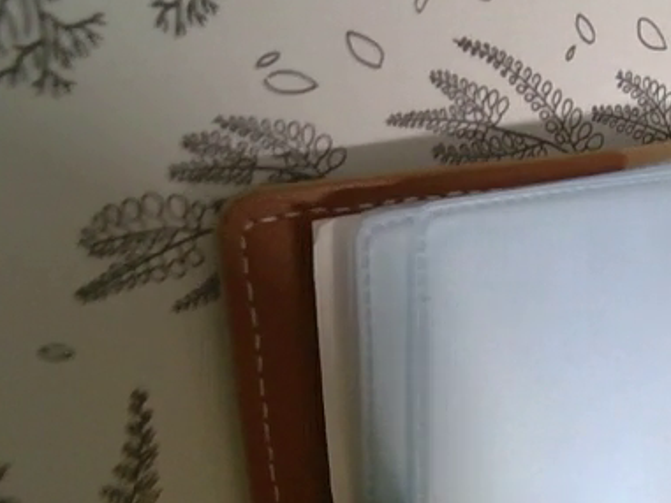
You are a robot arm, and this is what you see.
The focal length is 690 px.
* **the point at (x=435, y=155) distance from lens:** 90mm
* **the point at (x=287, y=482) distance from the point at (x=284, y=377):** 15mm
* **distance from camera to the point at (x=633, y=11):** 99mm
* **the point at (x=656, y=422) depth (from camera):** 105mm
